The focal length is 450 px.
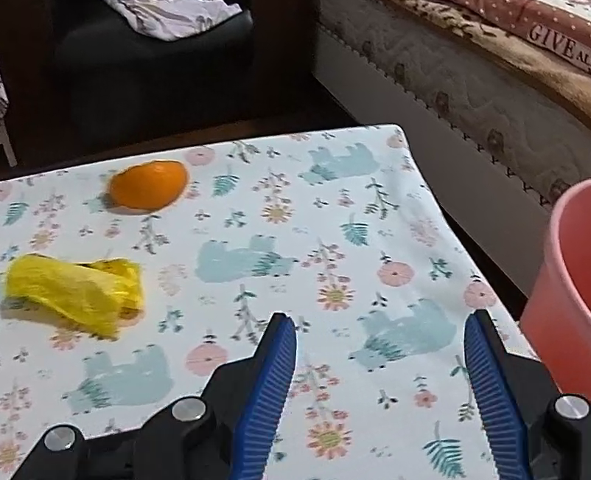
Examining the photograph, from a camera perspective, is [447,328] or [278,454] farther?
[447,328]

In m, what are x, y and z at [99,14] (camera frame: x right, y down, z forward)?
(-0.576, -0.600, 1.072)

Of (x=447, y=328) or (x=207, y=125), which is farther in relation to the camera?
(x=207, y=125)

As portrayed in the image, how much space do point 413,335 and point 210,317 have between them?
0.119 meters

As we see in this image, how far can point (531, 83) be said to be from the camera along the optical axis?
578 millimetres

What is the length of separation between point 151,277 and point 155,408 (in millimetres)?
92

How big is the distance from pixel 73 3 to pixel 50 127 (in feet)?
1.355

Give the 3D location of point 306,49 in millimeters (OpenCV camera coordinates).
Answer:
(19, -549, 1238)

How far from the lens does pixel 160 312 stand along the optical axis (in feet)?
0.878

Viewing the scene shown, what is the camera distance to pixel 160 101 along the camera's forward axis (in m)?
1.170

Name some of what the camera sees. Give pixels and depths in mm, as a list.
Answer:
- black armchair (147, 51): 1040 mm
- orange (147, 185): 322 mm
- crumpled yellow plastic bag (75, 292): 252 mm
- floral cloth (313, 240): 309 mm

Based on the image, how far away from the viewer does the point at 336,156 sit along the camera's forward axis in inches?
14.59

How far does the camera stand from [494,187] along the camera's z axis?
2.421ft

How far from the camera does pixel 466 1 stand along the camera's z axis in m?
0.714

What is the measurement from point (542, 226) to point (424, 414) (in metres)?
0.559

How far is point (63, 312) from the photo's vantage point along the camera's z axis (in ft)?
0.826

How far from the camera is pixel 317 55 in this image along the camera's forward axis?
1274mm

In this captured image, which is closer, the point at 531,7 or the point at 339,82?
the point at 531,7
